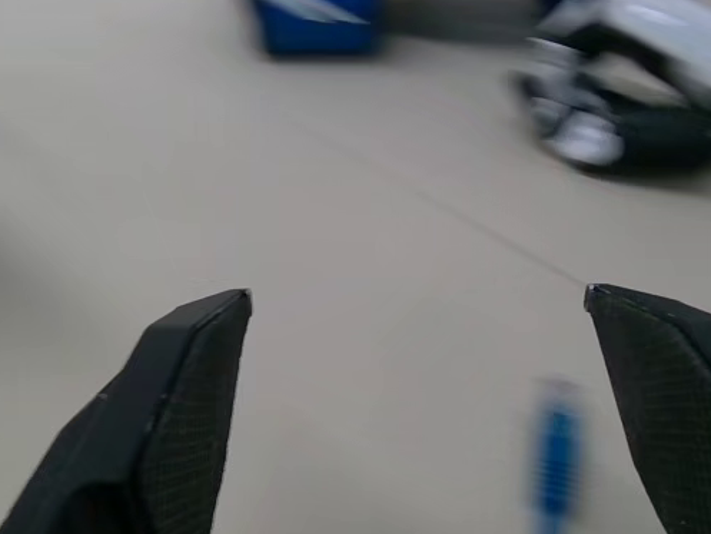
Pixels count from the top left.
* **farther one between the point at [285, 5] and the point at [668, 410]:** The point at [285, 5]
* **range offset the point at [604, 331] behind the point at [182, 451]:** 3 cm
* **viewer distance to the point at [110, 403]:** 7 cm
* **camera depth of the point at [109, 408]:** 6 cm
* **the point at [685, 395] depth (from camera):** 7 cm
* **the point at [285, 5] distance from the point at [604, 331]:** 31 cm
